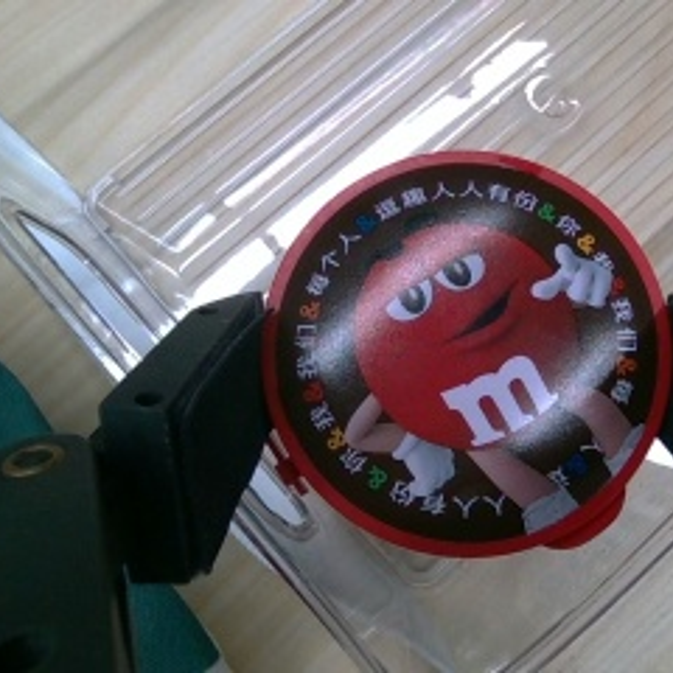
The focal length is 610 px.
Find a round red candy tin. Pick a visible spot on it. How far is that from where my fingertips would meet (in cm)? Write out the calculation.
Where the fingertips would meet: pixel (475, 347), depth: about 11.2 cm
Round red candy tin: pixel (466, 329), depth: about 8.9 cm
Forward = object depth - fingertip depth = 8.9 - 11.2 = -2.3 cm
Right of the fingertips: about -0.3 cm
Down from the fingertips: about -0.3 cm
Distance = sqrt(forward^2 + right^2 + down^2) = sqrt((-2.3)^2 + (-0.3)^2 + (-0.3)^2) = 2.3 cm
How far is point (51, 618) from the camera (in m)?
0.048
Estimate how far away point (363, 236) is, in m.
0.095
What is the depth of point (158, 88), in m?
0.190
